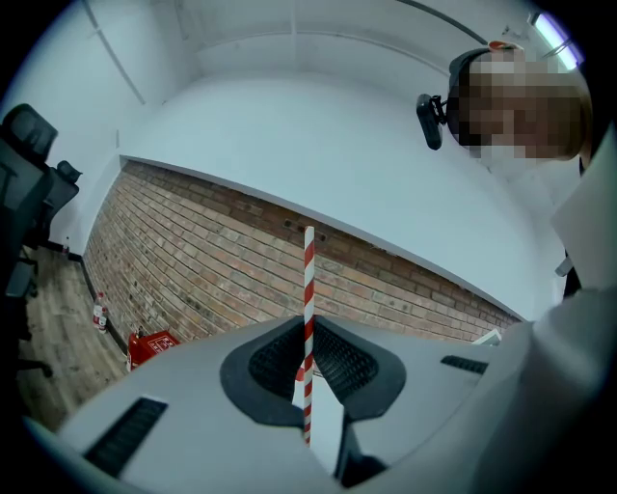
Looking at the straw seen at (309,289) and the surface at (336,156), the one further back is the surface at (336,156).
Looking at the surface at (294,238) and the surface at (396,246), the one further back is the surface at (294,238).
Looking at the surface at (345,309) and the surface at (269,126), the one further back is the surface at (269,126).
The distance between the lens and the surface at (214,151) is 71.0 cm.
